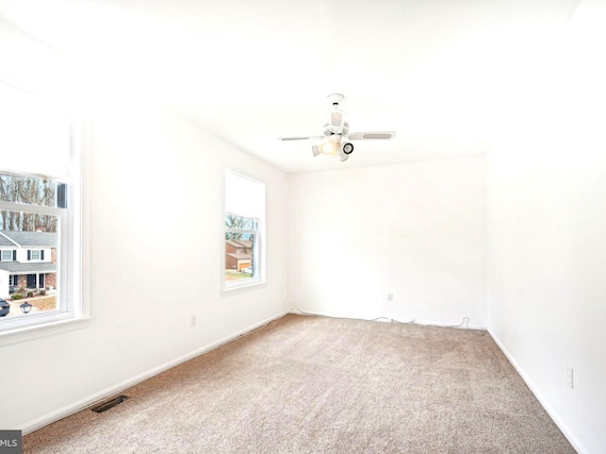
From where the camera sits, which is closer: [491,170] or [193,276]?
[193,276]

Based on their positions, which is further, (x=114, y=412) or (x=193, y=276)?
(x=193, y=276)

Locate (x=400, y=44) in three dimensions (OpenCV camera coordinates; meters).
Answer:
(0.63, -1.19, 2.33)

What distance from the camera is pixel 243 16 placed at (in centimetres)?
202

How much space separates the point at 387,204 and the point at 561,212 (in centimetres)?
340

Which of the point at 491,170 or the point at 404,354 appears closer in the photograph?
the point at 404,354

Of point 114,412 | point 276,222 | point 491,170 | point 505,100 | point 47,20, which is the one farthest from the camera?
point 276,222

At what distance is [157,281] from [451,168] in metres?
4.33

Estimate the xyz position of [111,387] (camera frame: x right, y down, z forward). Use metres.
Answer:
(-1.50, 1.26, 2.71)

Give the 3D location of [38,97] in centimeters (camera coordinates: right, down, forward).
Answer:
(-177, -87, 231)

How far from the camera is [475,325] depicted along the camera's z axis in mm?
5137

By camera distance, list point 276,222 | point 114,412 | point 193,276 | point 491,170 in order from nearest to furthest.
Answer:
point 114,412, point 193,276, point 491,170, point 276,222

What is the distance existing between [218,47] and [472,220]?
14.1 ft

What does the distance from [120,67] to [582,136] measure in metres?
3.04

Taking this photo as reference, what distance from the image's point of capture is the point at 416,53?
2.44 meters

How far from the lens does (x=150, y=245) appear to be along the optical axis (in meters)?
3.17

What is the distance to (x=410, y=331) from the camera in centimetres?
495

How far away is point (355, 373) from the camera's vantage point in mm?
3318

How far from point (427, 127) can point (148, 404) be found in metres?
3.71

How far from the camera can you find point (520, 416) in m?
2.52

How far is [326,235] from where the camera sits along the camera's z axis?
6053 mm

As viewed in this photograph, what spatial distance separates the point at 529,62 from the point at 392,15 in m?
1.16

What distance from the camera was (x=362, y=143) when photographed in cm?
448
